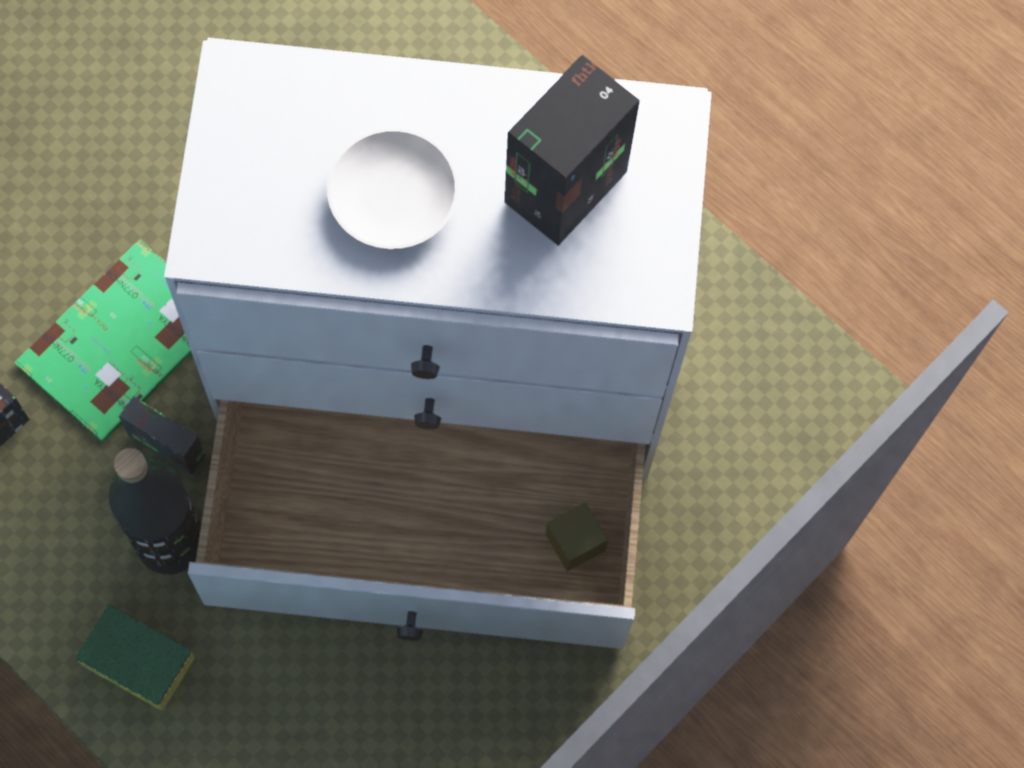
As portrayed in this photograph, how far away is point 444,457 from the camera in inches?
92.93

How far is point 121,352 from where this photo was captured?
2390mm

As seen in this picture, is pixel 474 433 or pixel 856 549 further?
pixel 856 549

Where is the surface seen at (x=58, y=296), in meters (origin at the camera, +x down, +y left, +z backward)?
(-0.100, 0.517, -2.422)

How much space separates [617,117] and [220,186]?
1.262ft

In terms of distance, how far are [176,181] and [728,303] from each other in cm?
65.5

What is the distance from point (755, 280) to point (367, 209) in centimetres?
65.6

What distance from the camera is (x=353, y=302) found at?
1924 mm

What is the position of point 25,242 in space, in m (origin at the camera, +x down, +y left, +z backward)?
(-0.163, 0.559, -2.442)

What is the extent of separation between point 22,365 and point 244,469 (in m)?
0.28

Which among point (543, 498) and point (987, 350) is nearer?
point (543, 498)

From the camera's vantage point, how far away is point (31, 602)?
90.86 inches

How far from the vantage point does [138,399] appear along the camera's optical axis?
2.31 metres

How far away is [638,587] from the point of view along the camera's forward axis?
2.33 metres

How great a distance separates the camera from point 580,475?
235.7cm

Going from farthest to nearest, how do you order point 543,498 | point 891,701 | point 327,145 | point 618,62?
point 618,62, point 891,701, point 543,498, point 327,145

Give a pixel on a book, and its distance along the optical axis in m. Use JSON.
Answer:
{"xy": [111, 343], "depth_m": 2.393}

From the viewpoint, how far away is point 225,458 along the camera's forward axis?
2277 millimetres

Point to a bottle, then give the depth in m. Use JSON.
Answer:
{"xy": [154, 512], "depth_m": 2.127}
